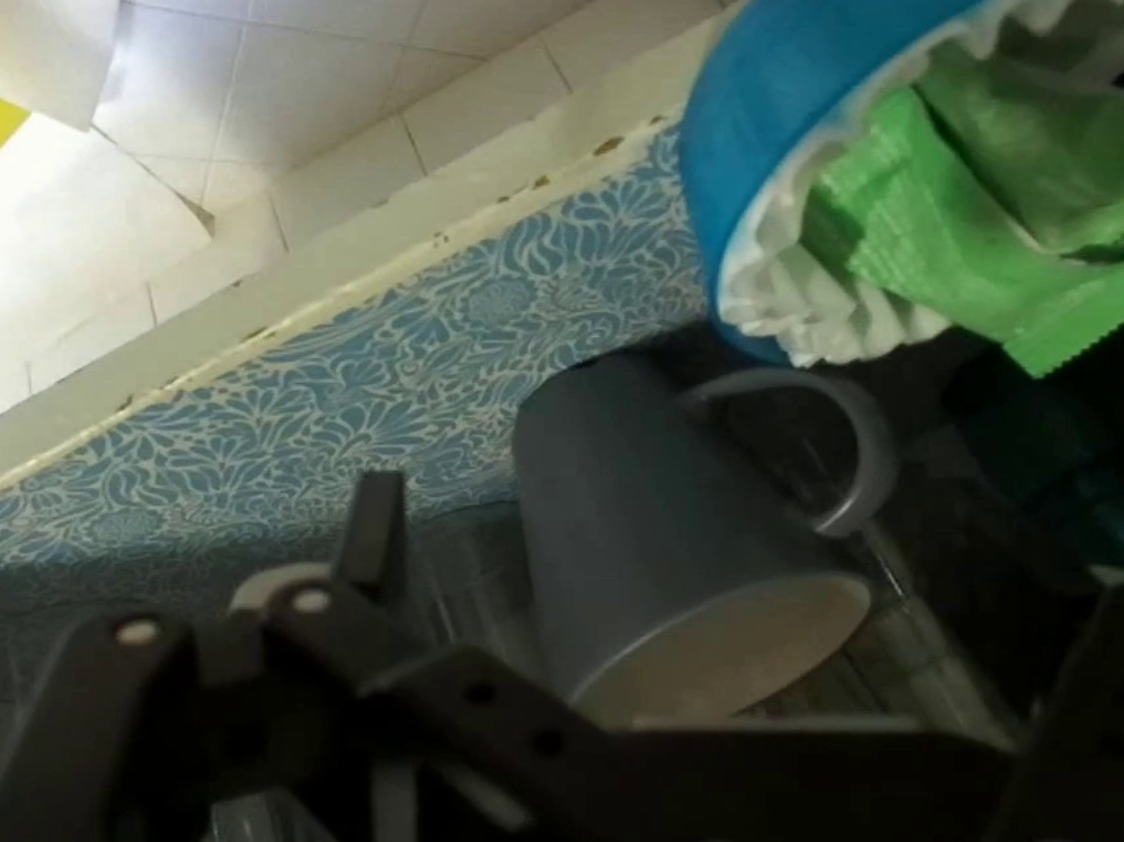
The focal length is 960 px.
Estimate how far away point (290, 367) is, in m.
0.264
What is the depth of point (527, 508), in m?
0.309
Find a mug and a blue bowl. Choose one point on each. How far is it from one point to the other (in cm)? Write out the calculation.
Mug: at (642, 521), depth ≈ 26.2 cm
Blue bowl: at (826, 76), depth ≈ 18.4 cm
Offset across the image ≈ 9.7 cm
Depth offset = 26.2 − 18.4 = 7.8 cm
Straight-line distance = √(offset across the image² + depth offset²) = √(9.7² + 7.8²) = 12.4 cm
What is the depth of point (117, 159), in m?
0.623
